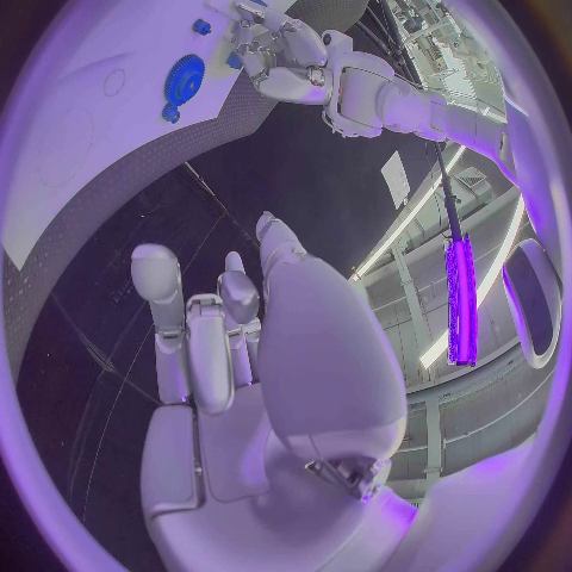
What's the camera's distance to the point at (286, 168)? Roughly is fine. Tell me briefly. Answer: Roughly 86 centimetres from the viewpoint.
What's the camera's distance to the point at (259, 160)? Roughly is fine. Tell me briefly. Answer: Roughly 82 centimetres from the viewpoint.
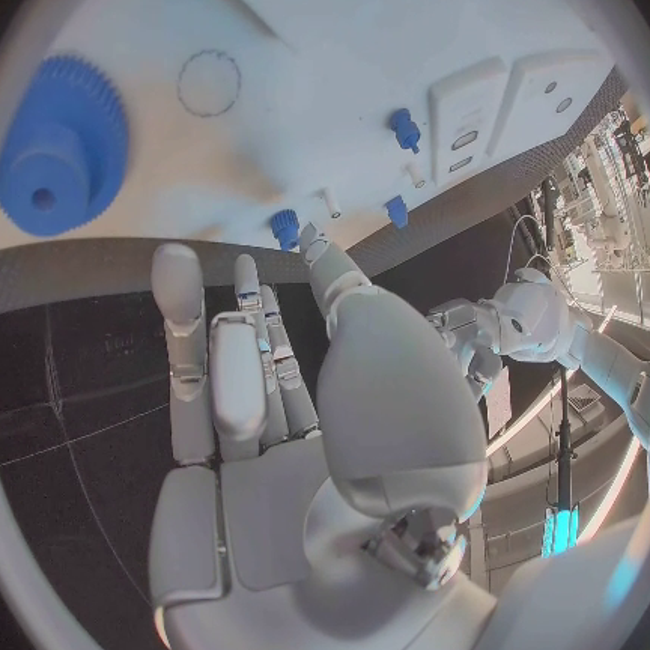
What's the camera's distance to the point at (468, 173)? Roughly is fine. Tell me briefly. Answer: Roughly 18 centimetres from the viewpoint.
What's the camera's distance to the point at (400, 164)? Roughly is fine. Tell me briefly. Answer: Roughly 14 centimetres from the viewpoint.
